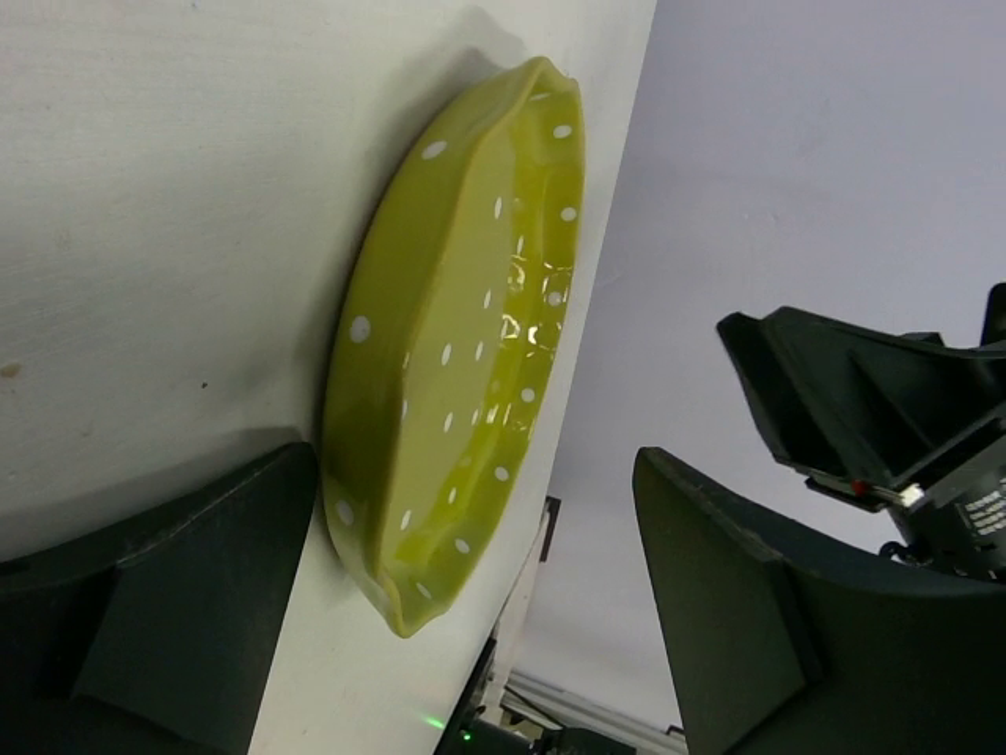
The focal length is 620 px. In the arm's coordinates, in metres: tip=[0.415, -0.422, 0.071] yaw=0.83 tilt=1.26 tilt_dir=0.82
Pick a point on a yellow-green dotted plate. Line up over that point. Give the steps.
Yellow-green dotted plate: pixel (456, 302)
Spot straight below the gripper: (333, 417)
Gap right in the image ≈ 0.062 m
Gap up in the image ≈ -0.013 m, ignoring height (the point only appears above the landing spot because of the viewpoint)
Image right, in the arm's axes = (cos(yaw), sin(yaw)) = (cos(0.83), sin(0.83)) = (0.675, 0.738)
Image up, in the arm's axes = (-sin(yaw), cos(yaw)) = (-0.738, 0.675)
Move = gap right * image right + gap up * image up = 0.062 * (0.675, 0.738) + (-0.013) * (-0.738, 0.675) = (0.051, 0.037) m
Target = tip + move = (0.415, -0.422) + (0.051, 0.037) = (0.466, -0.385) m
Length of the move = sqrt(0.051^2 + 0.037^2) = 0.063 m
Lined up already (within 0.02 m)? 0.063 >= 0.02, so no
